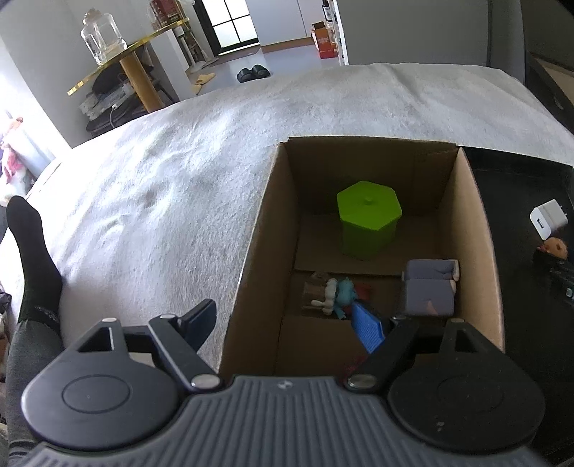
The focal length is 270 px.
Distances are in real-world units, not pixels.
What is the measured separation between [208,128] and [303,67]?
4.809 ft

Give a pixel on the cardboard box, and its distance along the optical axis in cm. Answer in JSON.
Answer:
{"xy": [470, 230], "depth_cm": 13.9}

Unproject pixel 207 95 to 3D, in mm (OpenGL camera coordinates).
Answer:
(-188, 358, -577)

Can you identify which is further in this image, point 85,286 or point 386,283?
point 85,286

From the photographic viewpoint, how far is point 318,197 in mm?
232

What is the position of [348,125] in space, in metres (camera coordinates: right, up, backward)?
(0.096, 0.166, -0.358)

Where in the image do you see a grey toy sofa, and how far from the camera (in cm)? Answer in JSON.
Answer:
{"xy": [428, 288], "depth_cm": 15.2}

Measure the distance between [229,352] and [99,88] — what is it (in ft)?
5.287

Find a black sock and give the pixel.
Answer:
[31, 252]

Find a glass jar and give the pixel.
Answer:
(103, 33)

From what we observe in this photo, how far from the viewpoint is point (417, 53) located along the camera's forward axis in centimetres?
99.8

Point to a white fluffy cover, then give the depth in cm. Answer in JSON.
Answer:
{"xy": [160, 186], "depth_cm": 37.7}

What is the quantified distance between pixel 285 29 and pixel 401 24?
1289mm

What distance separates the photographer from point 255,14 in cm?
166.6

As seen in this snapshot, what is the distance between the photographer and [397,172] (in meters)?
0.190

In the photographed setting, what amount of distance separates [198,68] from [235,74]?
0.729 m

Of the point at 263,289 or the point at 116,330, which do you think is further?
the point at 263,289

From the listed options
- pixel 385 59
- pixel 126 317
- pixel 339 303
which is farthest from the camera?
pixel 385 59

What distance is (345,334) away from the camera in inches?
7.15

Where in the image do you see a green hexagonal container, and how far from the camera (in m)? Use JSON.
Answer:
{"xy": [366, 222], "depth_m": 0.179}

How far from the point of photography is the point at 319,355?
0.584 feet

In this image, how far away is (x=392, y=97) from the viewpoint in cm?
38.0

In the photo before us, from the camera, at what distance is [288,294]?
0.691 feet
